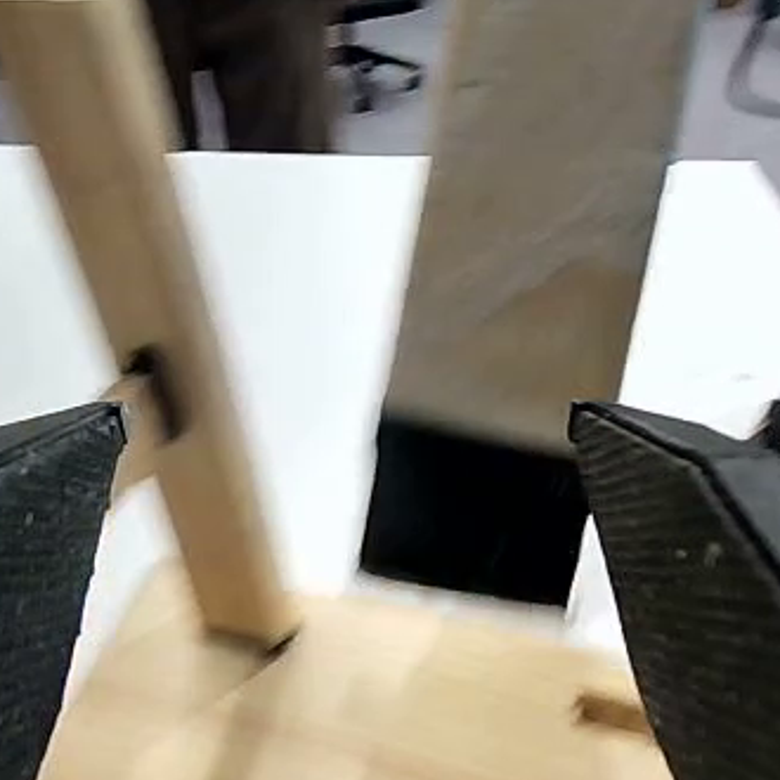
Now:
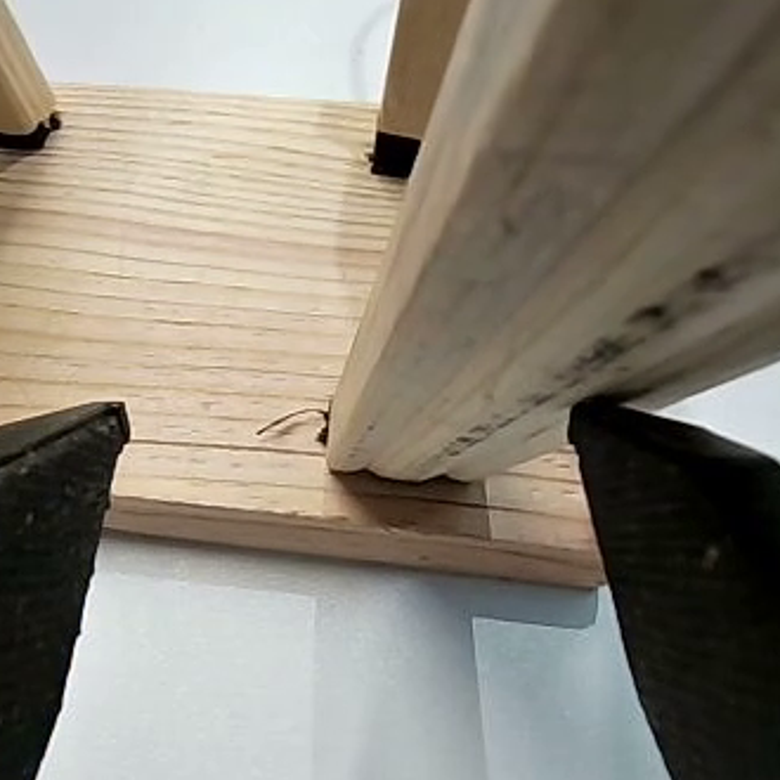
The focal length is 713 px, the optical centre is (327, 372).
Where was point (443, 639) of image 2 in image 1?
out of view
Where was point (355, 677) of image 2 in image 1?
out of view
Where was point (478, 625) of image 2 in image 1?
out of view
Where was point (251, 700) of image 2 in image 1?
out of view
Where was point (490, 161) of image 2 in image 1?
moved
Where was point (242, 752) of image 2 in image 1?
out of view
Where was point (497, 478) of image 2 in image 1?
out of view
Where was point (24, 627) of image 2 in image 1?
on the gripper
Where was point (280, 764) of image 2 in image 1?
out of view
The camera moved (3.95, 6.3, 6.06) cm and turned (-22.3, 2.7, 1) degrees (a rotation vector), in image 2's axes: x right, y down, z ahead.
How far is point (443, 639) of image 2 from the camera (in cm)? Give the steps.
Match in image 1: out of view, so can't triangulate
Depth by eye ~ 16.9 cm
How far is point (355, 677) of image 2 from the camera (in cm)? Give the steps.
Match in image 1: out of view, so can't triangulate
Depth by eye ~ 16.5 cm
